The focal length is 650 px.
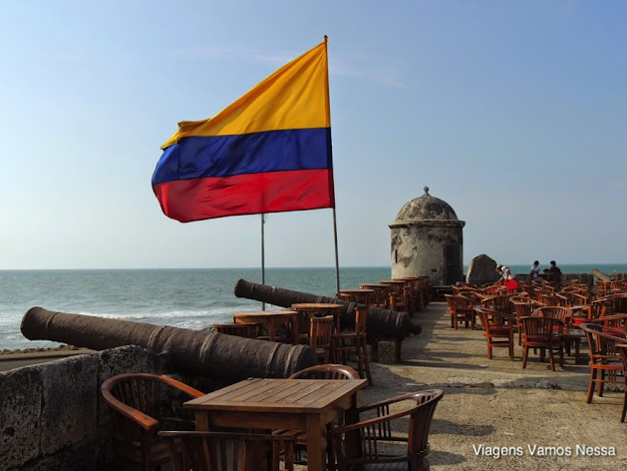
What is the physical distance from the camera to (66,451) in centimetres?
422

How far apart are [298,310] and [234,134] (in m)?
3.29

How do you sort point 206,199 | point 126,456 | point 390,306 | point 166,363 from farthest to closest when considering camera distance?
point 390,306
point 206,199
point 166,363
point 126,456

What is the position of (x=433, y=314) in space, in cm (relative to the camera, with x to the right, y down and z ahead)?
(329, 218, 1801)

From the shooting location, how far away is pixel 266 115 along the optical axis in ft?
33.9

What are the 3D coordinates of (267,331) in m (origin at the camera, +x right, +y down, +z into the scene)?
(-0.60, 1.25, 8.52)

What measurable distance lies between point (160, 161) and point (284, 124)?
203 cm

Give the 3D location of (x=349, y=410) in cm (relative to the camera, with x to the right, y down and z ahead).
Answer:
(21, 100, 374)

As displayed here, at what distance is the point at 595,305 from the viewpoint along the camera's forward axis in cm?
1036

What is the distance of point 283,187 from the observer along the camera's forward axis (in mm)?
10182

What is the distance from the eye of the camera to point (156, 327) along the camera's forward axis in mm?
6205

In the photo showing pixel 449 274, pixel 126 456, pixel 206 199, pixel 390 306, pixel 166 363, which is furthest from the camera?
pixel 449 274

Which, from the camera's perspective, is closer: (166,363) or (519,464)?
(519,464)

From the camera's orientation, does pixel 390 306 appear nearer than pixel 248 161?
No

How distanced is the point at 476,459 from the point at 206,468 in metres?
2.64

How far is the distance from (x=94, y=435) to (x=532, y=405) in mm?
4346

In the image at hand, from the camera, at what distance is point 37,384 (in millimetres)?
3995

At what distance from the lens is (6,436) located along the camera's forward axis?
12.3 ft

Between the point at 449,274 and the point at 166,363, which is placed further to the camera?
the point at 449,274

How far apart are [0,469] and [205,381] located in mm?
2620

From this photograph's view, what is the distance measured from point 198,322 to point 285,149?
3049 cm

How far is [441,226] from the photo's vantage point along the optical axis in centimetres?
2251

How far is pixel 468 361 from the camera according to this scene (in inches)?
390
